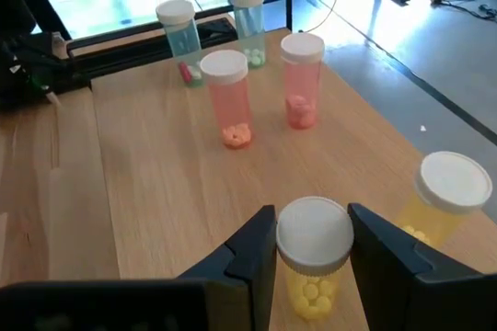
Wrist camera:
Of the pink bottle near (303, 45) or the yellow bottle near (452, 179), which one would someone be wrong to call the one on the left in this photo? The yellow bottle
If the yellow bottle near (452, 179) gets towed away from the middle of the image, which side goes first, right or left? Right
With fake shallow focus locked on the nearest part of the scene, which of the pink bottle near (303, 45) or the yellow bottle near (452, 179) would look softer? The pink bottle
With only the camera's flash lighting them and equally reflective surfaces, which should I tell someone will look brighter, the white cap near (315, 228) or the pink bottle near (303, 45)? The white cap
